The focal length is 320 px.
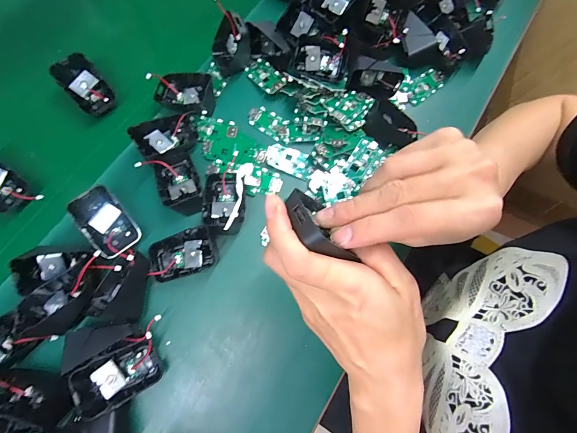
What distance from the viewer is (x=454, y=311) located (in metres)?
0.27

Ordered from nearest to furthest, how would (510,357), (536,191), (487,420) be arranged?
(487,420) → (510,357) → (536,191)

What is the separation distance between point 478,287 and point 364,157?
7.17 inches

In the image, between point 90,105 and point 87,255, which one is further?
point 90,105

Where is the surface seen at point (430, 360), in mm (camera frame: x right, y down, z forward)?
(120, 122, 269)

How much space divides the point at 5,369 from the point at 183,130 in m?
0.29

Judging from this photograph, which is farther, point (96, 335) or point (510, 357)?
point (96, 335)

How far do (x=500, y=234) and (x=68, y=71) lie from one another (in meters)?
0.67

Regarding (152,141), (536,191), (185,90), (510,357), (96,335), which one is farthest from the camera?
(536,191)

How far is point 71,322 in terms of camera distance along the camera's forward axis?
12.11 inches

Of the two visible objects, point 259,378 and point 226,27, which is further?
point 226,27

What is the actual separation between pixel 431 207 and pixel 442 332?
157mm

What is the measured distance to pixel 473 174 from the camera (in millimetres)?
168

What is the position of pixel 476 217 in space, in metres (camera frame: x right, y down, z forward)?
(0.096, 0.001, 0.162)

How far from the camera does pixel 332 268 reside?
6.76 inches

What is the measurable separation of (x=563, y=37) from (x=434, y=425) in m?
0.53

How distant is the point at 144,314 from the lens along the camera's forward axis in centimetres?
32.8

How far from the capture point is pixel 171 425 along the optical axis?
31.2 centimetres

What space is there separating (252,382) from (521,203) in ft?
1.51

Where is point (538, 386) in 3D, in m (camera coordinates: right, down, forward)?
(0.159, 0.109, 0.203)

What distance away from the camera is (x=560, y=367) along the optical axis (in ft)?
0.65

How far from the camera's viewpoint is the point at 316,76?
407 mm

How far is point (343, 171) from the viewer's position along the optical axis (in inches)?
14.81
